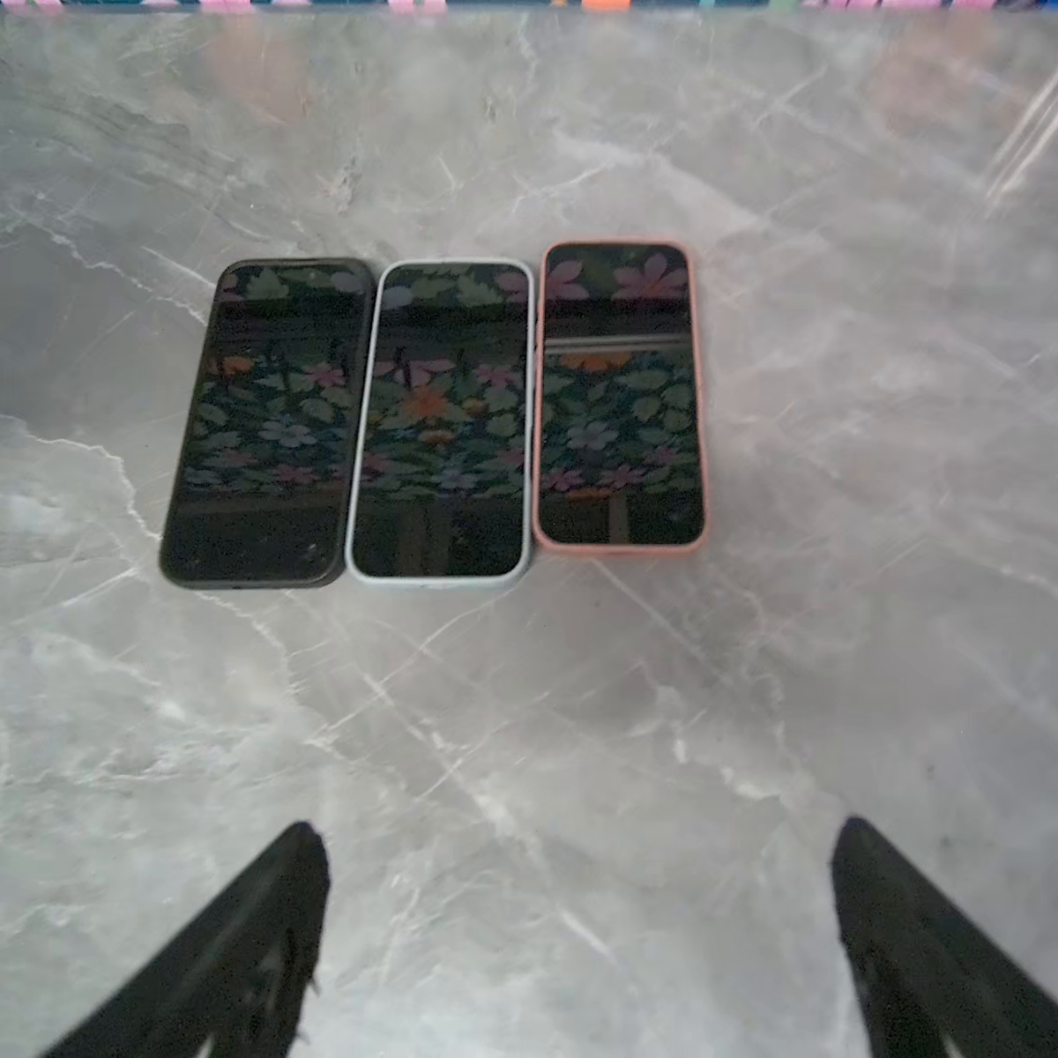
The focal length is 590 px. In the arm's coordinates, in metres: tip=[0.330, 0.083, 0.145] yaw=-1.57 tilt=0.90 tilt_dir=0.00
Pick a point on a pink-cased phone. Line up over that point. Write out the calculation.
Pink-cased phone: at (582, 288)
Spot straight below the gripper: (561, 824)
Error right in the image ≈ 0.010 m
Error up in the image ≈ 0.214 m
Image right, in the arm's axes = (cos(yaw), sin(yaw)) = (cos(-1.57), sin(-1.57)) = (0.001, -1.000)
Image up, in the arm's axes = (-sin(yaw), cos(yaw)) = (1.000, 0.001)
Move = error right · image right + error up · image up = 0.010 · (0.001, -1.000) + 0.214 · (1.000, 0.001) = (0.214, -0.010) m
New position = tip + move = (0.330, 0.083) + (0.214, -0.010) = (0.544, 0.073) m
Distance to move = √(0.214² + (-0.010)²) = 0.214 m
Already lined up (within 0.02 m)? 0.214 ≥ 0.02, so no
